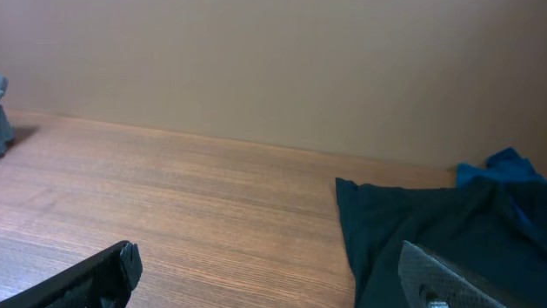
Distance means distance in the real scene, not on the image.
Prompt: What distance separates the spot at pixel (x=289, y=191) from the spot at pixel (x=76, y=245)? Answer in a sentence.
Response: The Euclidean distance from the spot at pixel (x=289, y=191) to the spot at pixel (x=76, y=245) measures 11.8 in.

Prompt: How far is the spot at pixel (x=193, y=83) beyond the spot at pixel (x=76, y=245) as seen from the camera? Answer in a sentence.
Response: Behind the spot at pixel (x=76, y=245), at a greater camera distance, sits the spot at pixel (x=193, y=83), by 10.8 in.

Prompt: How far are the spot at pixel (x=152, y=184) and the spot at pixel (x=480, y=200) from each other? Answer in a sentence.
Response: The actual distance between the spot at pixel (x=152, y=184) and the spot at pixel (x=480, y=200) is close to 20.1 in.

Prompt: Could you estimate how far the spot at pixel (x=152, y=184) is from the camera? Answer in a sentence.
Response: The depth of the spot at pixel (x=152, y=184) is 18.3 in.

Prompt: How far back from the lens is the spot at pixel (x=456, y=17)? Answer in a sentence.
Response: The spot at pixel (x=456, y=17) sits 18.5 in from the camera.

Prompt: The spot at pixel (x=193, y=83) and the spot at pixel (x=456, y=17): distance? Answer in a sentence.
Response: The vector from the spot at pixel (x=193, y=83) to the spot at pixel (x=456, y=17) has a length of 19.9 in.

